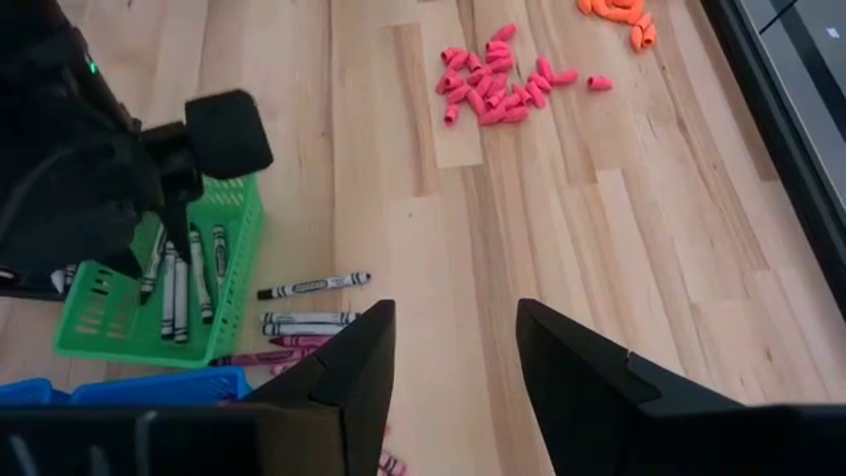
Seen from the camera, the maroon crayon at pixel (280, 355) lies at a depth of 0.324m.
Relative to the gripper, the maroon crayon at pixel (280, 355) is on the left.
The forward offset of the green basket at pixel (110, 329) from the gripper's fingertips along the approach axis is 0.183m.
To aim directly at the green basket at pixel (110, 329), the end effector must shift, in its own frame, down.
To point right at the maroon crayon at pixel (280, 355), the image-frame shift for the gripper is down.
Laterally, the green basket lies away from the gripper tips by 0.246m to the left.
